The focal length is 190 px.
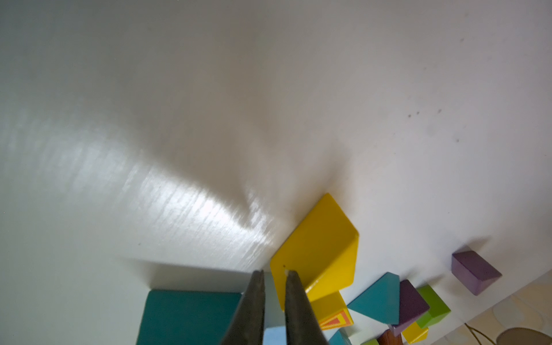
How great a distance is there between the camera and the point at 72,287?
91 millimetres

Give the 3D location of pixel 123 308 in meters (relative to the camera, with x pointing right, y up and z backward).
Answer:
(-0.086, -0.072, -0.109)

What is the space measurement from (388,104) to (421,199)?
0.086m

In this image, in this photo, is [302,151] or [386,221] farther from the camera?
[386,221]

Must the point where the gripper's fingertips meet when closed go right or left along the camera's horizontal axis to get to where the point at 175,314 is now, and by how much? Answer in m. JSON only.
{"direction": "left", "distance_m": 0.054}

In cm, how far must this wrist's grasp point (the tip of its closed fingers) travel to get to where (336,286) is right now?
3.6

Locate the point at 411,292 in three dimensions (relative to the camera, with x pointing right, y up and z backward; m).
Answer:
(0.145, -0.120, -0.205)

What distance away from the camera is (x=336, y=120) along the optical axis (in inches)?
3.28

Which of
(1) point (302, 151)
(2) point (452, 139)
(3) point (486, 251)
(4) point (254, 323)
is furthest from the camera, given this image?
(3) point (486, 251)

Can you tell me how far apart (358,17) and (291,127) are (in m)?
0.041

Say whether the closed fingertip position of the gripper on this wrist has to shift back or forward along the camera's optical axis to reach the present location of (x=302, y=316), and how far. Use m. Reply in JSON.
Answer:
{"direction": "back", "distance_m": 0.029}

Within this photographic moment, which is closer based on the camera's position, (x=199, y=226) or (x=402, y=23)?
(x=402, y=23)

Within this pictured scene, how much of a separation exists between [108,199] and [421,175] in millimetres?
163

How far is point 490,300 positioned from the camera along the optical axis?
45.9cm

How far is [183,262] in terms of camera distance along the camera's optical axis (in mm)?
103

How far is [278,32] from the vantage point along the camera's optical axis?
61mm

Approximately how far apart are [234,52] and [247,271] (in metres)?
0.114

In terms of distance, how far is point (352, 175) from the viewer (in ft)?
0.343

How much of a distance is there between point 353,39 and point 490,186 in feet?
0.586

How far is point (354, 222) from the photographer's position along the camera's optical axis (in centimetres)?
12.8

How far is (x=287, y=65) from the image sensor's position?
6.7 centimetres

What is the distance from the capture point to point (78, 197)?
0.230 feet

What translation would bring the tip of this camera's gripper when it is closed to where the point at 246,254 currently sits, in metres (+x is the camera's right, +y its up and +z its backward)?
(-0.017, 0.005, -0.019)

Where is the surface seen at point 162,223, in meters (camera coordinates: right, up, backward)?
(-0.051, -0.022, -0.086)

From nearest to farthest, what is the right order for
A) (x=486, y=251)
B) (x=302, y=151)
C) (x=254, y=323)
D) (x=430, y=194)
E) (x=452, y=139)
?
(x=254, y=323) < (x=302, y=151) < (x=452, y=139) < (x=430, y=194) < (x=486, y=251)

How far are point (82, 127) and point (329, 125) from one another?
8.7 centimetres

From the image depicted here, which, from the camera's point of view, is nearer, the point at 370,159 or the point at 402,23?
the point at 402,23
